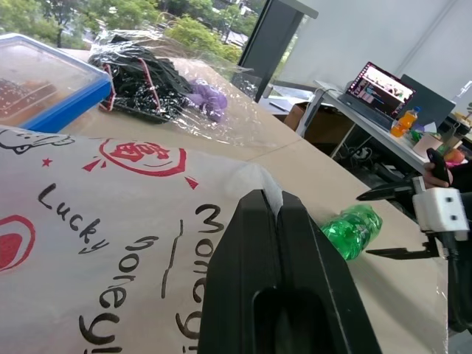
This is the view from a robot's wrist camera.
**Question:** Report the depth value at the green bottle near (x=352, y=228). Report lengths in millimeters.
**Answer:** ~346 mm

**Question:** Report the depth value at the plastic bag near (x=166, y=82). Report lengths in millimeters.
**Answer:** ~432 mm

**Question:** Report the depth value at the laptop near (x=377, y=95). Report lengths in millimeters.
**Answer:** ~1369 mm

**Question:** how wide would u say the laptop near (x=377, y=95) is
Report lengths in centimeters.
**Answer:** ~25.7 cm

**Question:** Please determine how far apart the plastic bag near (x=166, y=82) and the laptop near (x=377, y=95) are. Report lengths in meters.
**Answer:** ~1.236 m

